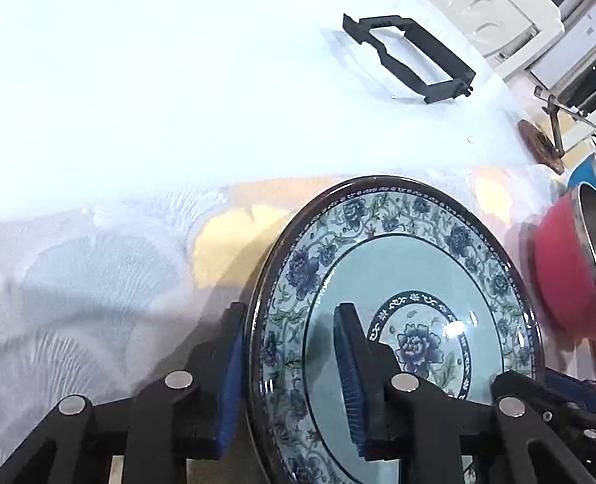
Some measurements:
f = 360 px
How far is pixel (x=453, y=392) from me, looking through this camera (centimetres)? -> 14.8 cm
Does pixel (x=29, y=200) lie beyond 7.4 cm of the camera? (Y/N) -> Y
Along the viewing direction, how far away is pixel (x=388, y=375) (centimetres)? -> 8.3 cm
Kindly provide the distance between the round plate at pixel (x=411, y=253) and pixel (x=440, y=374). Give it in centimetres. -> 6.0 cm
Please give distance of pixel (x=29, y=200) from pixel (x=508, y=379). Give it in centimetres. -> 23.6 cm
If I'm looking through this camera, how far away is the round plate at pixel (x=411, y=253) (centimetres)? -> 16.6 cm
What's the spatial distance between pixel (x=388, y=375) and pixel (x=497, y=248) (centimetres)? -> 13.9 cm
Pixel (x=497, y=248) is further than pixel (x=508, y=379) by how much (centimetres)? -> 3.3 cm
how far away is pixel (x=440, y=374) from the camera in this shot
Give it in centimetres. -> 14.9 cm
